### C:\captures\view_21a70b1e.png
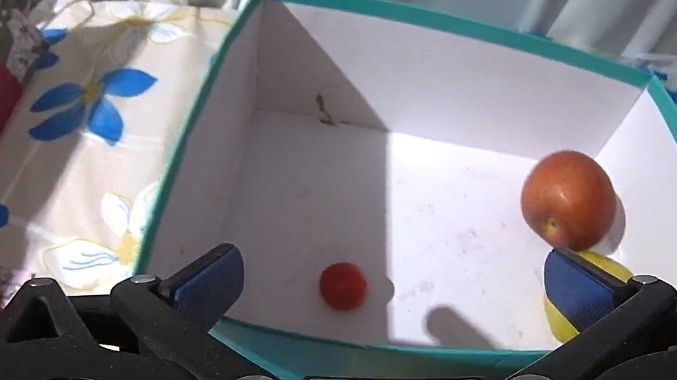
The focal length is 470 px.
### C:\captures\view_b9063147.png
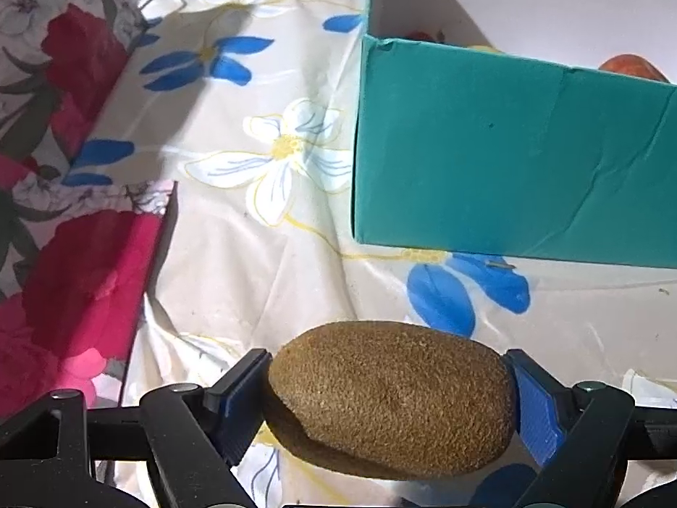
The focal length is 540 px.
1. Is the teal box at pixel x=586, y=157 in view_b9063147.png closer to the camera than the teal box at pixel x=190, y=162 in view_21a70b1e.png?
No
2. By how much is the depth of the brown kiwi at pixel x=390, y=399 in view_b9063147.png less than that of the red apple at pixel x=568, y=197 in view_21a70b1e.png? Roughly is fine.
16 cm
